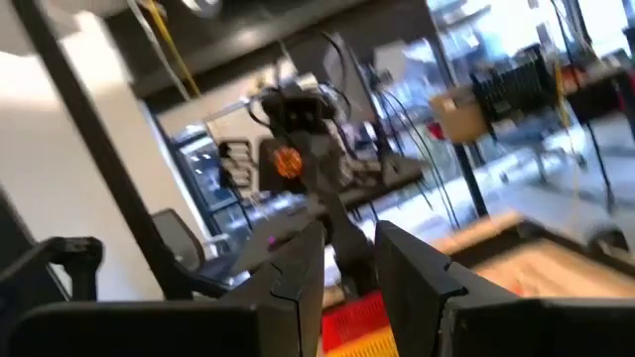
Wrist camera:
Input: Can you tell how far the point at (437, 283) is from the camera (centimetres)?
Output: Looks like 6.4 cm.
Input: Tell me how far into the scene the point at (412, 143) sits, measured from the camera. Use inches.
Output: Roughly 143.7 in.
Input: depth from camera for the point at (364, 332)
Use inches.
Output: Maybe 23.7 in.
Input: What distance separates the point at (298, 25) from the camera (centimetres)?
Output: I'd estimate 330.2 cm.
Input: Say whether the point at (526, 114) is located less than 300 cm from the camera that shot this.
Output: Yes.
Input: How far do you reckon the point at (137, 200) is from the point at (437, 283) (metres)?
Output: approx 0.672 m
